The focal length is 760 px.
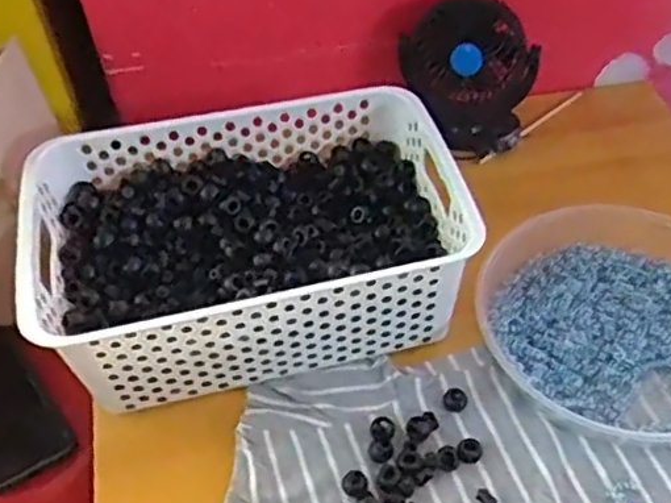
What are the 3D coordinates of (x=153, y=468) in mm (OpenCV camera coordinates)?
(-129, 154, 539)

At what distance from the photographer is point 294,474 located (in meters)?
0.520

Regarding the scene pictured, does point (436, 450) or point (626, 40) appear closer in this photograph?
point (436, 450)

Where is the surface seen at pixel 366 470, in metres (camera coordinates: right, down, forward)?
(0.021, 0.152, 0.515)

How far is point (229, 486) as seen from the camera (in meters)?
0.518

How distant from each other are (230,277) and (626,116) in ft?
1.558

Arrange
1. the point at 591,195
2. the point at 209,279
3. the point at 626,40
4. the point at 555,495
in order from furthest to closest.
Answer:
the point at 626,40 → the point at 591,195 → the point at 209,279 → the point at 555,495

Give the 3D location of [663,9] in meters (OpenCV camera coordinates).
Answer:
(0.384, -0.281, 0.888)

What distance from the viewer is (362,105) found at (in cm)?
64.6

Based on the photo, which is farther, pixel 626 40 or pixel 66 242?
pixel 626 40

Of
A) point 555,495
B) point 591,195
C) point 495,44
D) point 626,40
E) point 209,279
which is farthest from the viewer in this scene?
point 626,40

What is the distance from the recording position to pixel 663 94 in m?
0.859

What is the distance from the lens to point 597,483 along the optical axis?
1.659 feet

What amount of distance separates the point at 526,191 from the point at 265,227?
0.290 m

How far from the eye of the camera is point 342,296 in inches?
20.11

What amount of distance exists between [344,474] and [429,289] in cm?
14.2

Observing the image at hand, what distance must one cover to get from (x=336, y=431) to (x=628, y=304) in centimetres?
25.9

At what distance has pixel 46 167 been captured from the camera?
23.58 inches

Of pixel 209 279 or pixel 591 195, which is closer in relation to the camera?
pixel 209 279

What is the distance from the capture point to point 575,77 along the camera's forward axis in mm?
1031

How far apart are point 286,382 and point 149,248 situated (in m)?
0.148

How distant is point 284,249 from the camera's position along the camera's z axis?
1.891ft

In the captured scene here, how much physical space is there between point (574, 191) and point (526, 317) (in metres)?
0.226
